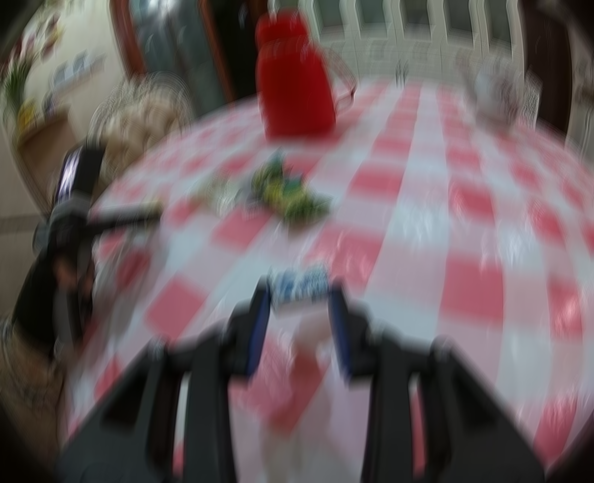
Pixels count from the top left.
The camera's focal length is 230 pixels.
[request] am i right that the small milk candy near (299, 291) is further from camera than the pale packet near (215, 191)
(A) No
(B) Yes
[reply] A
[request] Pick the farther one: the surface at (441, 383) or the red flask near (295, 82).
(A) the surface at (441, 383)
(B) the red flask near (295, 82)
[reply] B
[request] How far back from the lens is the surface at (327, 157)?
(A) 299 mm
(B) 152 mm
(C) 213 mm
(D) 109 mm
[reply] A
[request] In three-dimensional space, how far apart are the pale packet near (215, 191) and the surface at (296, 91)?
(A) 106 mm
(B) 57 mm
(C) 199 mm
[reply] C
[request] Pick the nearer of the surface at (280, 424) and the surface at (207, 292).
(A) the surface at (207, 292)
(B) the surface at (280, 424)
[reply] B
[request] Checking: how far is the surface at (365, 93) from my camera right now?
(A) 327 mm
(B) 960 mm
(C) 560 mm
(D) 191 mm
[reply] C
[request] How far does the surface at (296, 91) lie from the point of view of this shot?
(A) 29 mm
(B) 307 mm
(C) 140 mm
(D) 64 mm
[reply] B
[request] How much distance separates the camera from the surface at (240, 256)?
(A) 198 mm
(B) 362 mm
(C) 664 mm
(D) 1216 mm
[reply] A
